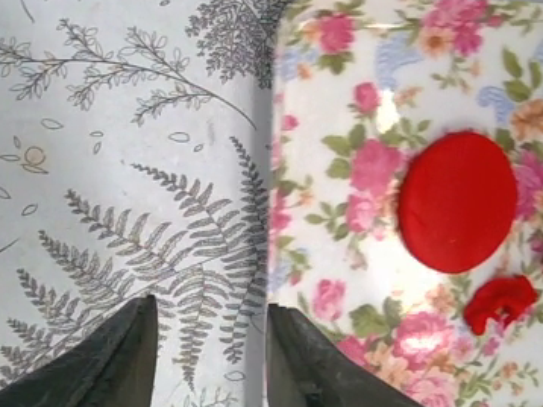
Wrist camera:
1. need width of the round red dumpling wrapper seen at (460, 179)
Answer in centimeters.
6 centimeters
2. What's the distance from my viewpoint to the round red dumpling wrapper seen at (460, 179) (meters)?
0.30 meters
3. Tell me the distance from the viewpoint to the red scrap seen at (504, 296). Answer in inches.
12 inches
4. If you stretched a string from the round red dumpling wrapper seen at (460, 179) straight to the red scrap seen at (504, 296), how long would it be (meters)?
0.06 meters
